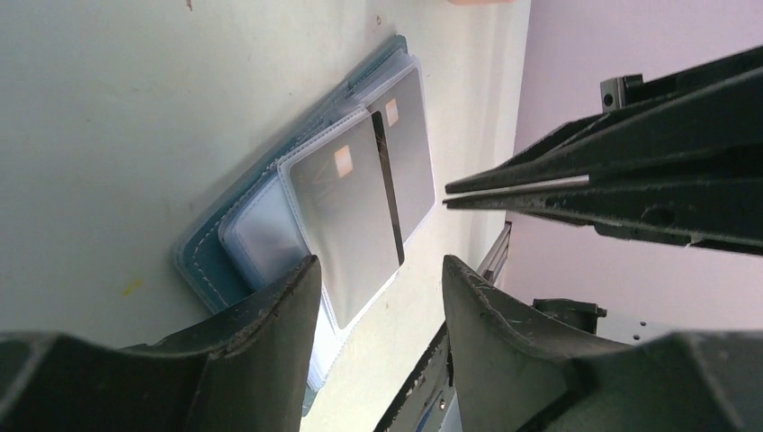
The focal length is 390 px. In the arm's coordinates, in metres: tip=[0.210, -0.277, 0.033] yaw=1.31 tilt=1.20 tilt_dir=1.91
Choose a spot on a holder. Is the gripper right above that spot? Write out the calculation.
Holder: at (209, 259)
Where the gripper would land: (336, 255)
Gap right in the image: about -0.054 m
Gap up in the image: about 0.020 m
Image right, in the arm's axes = (cos(yaw), sin(yaw)) = (cos(1.31), sin(1.31)) = (0.258, 0.966)
Image up, in the arm's axes = (-sin(yaw), cos(yaw)) = (-0.966, 0.258)
Move = gap right * image right + gap up * image up = -0.054 * (0.258, 0.966) + 0.020 * (-0.966, 0.258) = (-0.033, -0.047) m
Target = tip + move = (0.210, -0.277) + (-0.033, -0.047) = (0.177, -0.324) m
Distance to move = sqrt((-0.033)^2 + (-0.047)^2) = 0.057 m
Lined up (within 0.02 m)? 0.057 >= 0.02, so no
